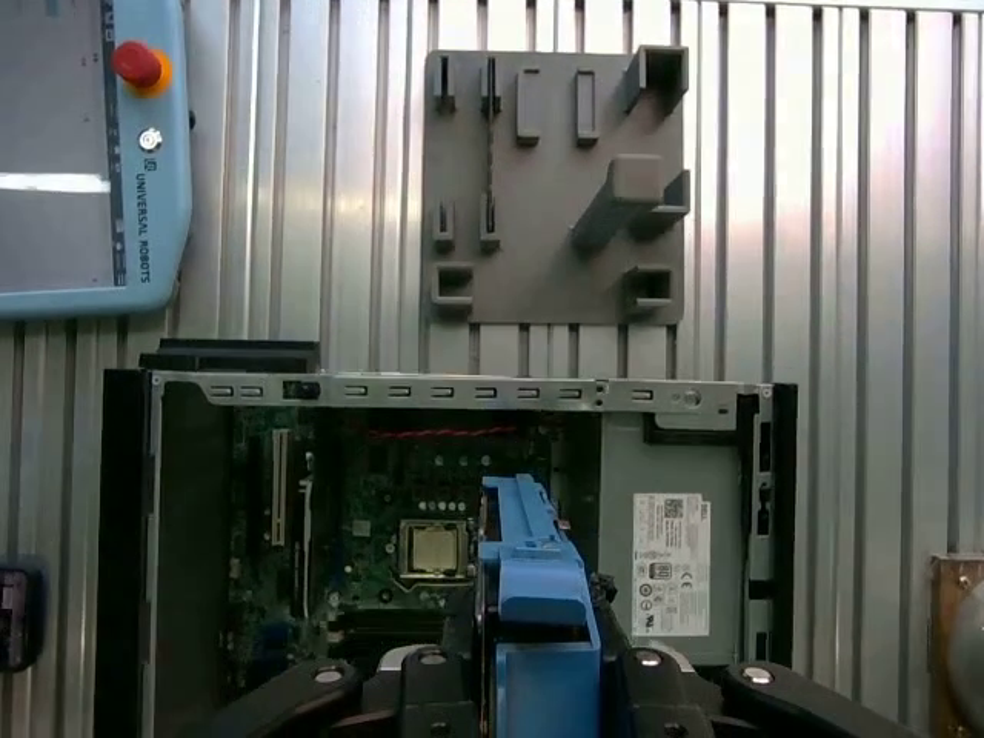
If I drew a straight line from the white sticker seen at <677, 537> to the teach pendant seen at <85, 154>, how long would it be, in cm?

48.7 centimeters

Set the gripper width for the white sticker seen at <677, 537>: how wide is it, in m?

0.042 meters

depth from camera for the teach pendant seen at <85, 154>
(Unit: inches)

17.5 inches

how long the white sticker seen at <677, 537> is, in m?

0.078 meters

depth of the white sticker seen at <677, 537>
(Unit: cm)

33.0 centimeters

